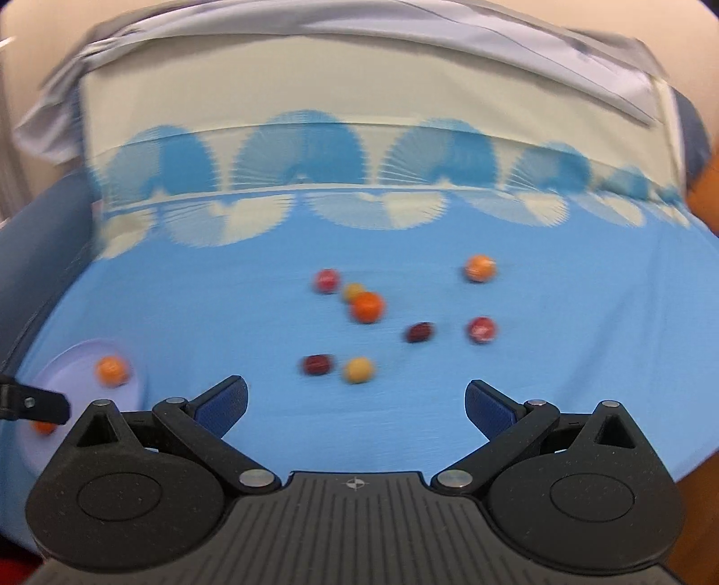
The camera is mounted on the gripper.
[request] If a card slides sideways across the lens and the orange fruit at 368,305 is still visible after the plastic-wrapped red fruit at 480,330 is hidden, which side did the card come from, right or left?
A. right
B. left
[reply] A
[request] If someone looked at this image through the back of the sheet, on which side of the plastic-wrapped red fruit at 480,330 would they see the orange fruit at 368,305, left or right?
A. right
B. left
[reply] A
